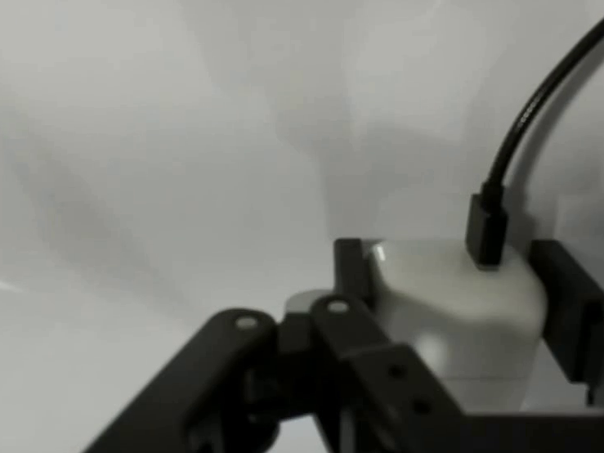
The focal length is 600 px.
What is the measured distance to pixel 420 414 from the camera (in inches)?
3.41

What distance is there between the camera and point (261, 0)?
0.518 ft

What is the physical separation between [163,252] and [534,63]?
0.125 metres

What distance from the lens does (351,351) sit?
0.339 ft

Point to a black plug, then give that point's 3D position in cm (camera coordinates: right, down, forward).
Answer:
(489, 237), at (4.6, 0.3, 14.6)

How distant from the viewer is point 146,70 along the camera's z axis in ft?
0.566

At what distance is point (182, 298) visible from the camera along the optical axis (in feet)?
0.665

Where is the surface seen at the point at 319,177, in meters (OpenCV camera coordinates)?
(0.005, -0.015, 0.175)

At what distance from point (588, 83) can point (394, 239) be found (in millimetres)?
68

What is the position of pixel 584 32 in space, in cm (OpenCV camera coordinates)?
(7.1, -4.9, 14.4)

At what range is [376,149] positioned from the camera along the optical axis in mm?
168

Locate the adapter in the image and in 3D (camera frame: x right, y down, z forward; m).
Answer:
[457, 321], at (0.037, 0.022, 0.140)

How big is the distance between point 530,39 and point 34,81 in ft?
0.460

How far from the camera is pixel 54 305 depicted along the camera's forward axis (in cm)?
21.5

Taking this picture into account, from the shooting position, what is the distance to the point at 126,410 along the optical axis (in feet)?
0.317

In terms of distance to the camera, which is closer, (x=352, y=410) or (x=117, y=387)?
(x=352, y=410)

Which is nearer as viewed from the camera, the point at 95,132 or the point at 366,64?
the point at 366,64

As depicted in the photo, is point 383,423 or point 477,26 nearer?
point 383,423

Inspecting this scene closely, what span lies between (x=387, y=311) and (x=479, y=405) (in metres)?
0.035
